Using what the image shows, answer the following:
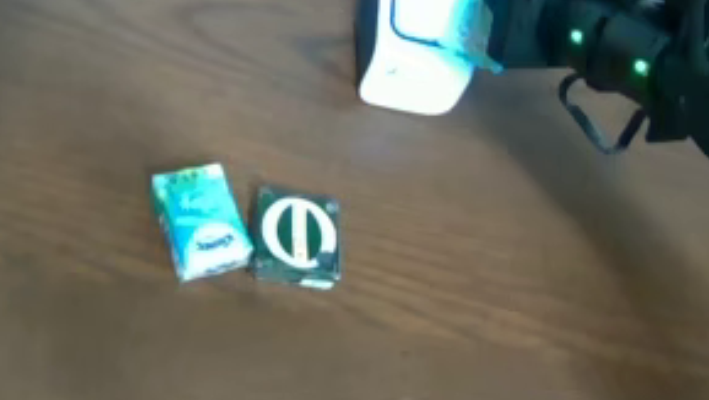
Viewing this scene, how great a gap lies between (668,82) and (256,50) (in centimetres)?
35.7

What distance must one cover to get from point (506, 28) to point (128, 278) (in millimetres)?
301

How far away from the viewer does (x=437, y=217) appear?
661 mm

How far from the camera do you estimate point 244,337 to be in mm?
549

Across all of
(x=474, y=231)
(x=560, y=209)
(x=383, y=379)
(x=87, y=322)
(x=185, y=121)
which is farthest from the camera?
(x=560, y=209)

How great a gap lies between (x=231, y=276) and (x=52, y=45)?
0.232m

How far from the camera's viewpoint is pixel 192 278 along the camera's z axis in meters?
0.555

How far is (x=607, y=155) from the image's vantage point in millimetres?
767

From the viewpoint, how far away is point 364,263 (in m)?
0.614

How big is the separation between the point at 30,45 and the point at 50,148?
0.095 metres

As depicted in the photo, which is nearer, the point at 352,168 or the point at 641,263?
the point at 352,168

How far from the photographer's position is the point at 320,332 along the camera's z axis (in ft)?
1.877

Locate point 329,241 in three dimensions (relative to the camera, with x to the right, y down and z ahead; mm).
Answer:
(-19, 30, 584)

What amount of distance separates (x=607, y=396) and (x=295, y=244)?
0.275 m

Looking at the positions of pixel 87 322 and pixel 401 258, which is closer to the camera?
pixel 87 322

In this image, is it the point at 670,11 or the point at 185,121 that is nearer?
the point at 670,11

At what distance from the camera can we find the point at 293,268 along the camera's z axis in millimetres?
564

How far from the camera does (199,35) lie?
662 mm

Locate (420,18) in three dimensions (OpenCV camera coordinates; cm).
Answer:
(5.2, -14.9, 66.3)

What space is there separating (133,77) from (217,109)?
70mm

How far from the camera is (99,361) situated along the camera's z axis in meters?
0.503

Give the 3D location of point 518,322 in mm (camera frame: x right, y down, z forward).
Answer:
(127, 96, 640)

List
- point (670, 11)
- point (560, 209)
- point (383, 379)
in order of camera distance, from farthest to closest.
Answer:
point (560, 209)
point (383, 379)
point (670, 11)
